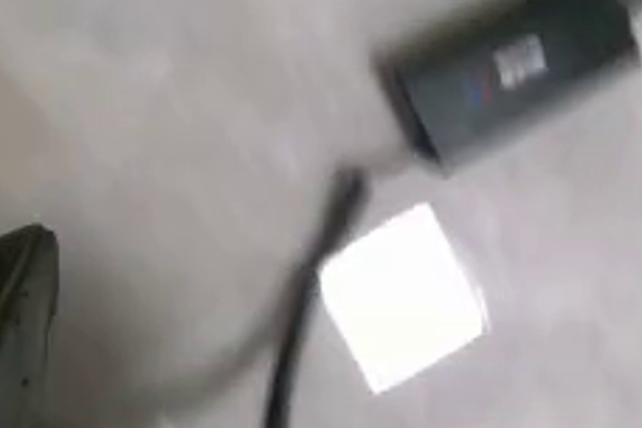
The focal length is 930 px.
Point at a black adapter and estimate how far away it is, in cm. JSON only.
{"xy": [499, 66], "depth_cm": 80.8}
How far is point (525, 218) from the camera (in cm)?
87.4
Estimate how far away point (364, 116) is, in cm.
81.3
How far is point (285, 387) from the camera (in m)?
0.864
